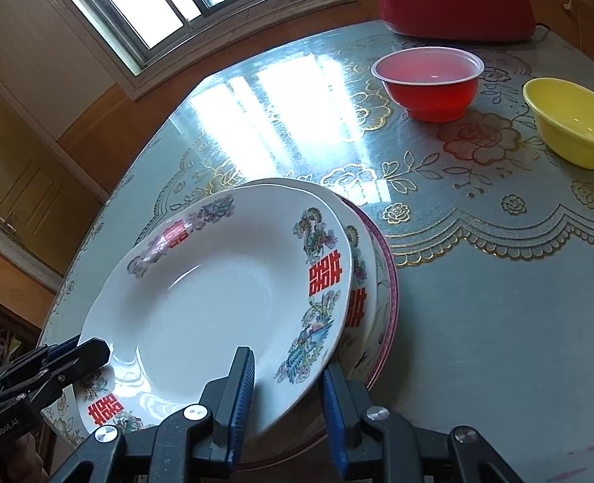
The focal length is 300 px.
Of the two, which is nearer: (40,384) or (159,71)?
(40,384)

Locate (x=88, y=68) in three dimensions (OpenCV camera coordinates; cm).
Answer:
(-131.7, -119.2, 134.5)

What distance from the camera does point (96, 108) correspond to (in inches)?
63.52

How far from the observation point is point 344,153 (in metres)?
0.29

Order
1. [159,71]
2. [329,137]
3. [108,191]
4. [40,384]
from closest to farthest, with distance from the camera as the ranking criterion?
1. [40,384]
2. [329,137]
3. [159,71]
4. [108,191]

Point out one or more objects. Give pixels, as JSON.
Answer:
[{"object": "wooden door", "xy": [0, 171]}]

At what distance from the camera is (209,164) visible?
0.40 metres

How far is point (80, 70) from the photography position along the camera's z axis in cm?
134.5

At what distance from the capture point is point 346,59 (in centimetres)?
46.5

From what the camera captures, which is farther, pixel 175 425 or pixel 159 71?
pixel 159 71

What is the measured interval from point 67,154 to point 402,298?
2.89 meters

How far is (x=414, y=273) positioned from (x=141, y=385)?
189 millimetres

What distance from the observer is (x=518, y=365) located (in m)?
0.12

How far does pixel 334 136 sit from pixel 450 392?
27.3 centimetres

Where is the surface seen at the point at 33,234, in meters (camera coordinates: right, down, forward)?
(-2.110, -0.133, 1.700)

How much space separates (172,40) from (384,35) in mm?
1444

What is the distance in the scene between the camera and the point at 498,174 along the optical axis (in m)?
0.20

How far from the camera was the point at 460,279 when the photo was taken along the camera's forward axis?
0.17 meters
